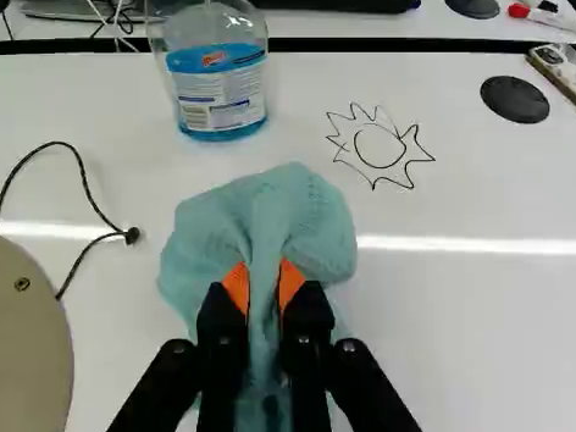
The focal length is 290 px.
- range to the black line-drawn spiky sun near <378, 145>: 371 millimeters
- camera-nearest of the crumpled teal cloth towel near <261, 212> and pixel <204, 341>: Pixel <204, 341>
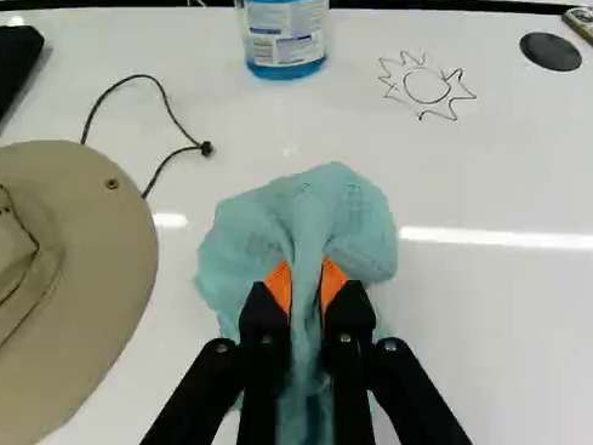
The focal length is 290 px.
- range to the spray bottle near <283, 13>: 321 millimeters
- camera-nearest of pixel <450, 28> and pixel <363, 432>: Pixel <363, 432>
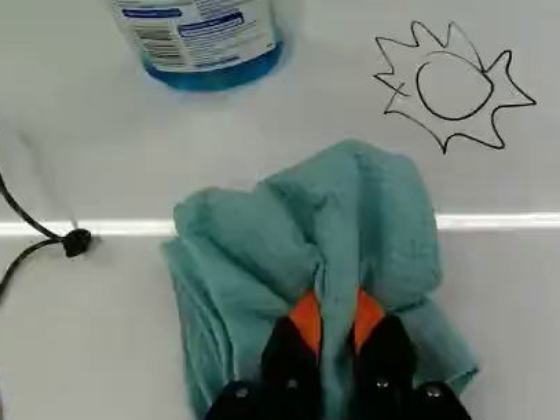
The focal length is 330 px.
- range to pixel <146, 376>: 206 millimeters
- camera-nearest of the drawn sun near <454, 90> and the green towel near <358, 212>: The green towel
